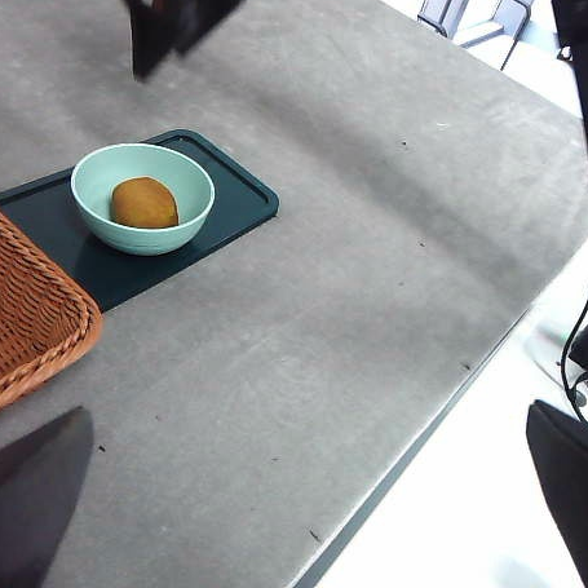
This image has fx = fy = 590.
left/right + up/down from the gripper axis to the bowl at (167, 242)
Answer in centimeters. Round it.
The gripper should go 13 cm left and 8 cm down.
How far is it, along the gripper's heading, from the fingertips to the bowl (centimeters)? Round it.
Around 38 cm forward.
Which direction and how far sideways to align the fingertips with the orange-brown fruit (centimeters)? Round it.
My estimate is 15 cm left.
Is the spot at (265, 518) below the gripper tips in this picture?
Yes.
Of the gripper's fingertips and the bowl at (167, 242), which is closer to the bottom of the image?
The gripper's fingertips are nearer the bottom of the image than the bowl at (167, 242).
